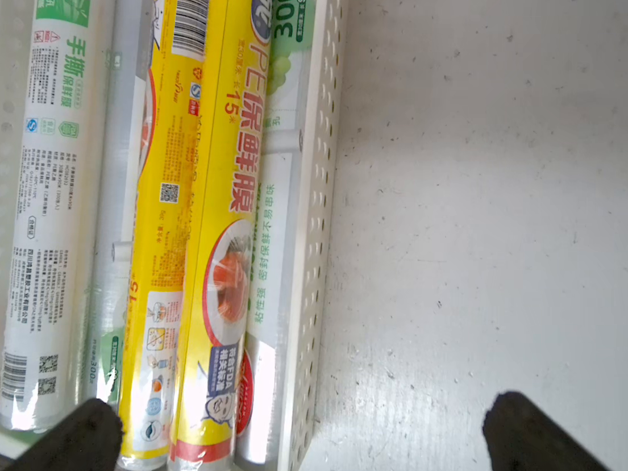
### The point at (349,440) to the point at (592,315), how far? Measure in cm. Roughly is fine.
17 cm

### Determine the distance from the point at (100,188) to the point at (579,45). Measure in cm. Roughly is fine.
33 cm

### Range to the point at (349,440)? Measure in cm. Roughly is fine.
28 cm

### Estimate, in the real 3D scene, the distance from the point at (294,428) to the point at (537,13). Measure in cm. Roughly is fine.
27 cm

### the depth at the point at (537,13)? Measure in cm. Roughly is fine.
24 cm

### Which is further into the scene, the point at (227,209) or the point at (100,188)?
the point at (100,188)

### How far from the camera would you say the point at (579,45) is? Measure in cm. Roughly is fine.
23 cm

